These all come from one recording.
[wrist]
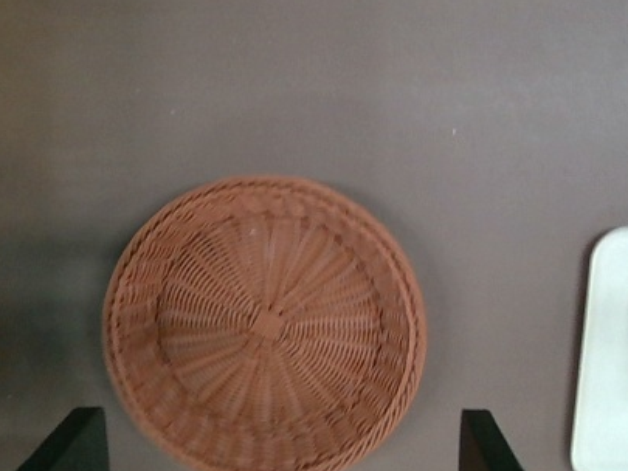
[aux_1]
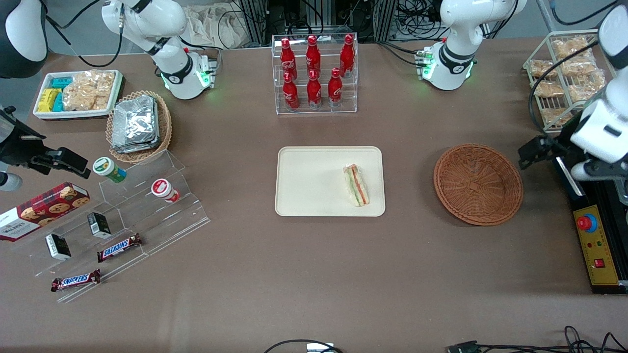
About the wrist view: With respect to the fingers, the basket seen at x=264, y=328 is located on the left.
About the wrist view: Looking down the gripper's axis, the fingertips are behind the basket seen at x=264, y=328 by 403 mm.
